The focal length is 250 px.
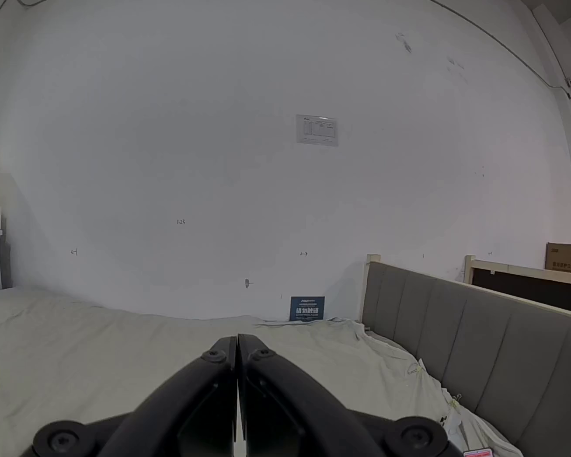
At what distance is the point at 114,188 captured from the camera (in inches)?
41.65

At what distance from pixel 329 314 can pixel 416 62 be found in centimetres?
174.8

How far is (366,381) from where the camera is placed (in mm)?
613

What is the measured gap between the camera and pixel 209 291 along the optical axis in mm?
1138

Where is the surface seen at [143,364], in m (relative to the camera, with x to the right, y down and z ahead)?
(-0.411, 0.415, 0.589)

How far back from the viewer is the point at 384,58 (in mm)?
1316

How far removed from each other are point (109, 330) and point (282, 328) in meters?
0.733

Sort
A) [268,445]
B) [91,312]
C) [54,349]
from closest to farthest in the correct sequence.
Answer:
[268,445]
[54,349]
[91,312]

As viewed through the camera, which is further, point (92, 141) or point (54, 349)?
point (92, 141)

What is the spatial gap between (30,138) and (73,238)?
81.5cm

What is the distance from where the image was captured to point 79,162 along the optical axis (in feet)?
3.336

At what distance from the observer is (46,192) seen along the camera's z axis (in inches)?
38.34

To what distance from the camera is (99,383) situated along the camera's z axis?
43.2 cm

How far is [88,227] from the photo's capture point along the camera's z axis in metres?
1.029

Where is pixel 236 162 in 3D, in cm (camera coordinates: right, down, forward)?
(-23.4, -32.5, 116.6)

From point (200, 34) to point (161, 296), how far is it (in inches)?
59.74

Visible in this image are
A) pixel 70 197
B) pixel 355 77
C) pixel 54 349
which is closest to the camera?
pixel 54 349

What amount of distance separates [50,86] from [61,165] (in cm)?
65.5

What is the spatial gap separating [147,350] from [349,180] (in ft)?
3.871

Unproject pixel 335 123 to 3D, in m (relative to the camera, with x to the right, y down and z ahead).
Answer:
(0.282, -0.553, 1.252)

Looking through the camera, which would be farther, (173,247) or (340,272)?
(340,272)

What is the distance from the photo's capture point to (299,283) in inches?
47.81

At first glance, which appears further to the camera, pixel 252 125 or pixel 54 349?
pixel 252 125
